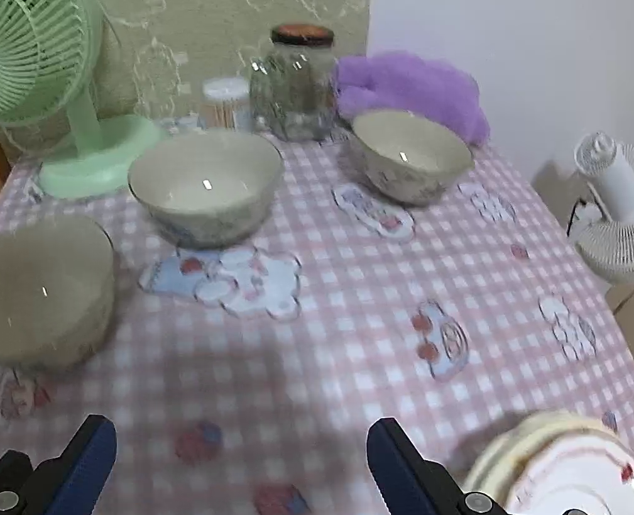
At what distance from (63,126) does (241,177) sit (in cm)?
34.3

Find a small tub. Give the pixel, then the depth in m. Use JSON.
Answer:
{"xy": [225, 100], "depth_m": 0.412}

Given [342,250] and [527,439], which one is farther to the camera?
[342,250]

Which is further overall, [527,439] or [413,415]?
[413,415]

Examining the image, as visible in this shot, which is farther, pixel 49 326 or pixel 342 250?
pixel 342 250

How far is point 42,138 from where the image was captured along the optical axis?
46.1cm

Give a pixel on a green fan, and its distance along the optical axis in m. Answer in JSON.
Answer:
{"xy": [5, 34], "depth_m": 0.189}

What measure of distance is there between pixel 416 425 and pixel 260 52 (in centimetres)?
47.6

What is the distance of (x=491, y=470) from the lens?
18.7 centimetres

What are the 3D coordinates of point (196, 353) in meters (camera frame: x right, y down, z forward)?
(-0.085, 0.068, 0.260)

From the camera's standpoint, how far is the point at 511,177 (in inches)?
19.42

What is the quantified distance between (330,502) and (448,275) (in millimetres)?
224

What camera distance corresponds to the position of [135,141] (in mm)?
415

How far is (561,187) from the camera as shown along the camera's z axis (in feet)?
2.52

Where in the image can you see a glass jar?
(298, 78)

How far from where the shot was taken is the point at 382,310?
308mm

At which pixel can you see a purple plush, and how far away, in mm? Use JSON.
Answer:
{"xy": [413, 85], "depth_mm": 463}

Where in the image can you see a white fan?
(633, 209)

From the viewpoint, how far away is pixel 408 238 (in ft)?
1.22

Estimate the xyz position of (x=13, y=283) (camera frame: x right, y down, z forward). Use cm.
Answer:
(-22.6, 1.1, 22.6)

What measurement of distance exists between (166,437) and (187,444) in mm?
15

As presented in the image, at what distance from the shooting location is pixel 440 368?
0.909 feet
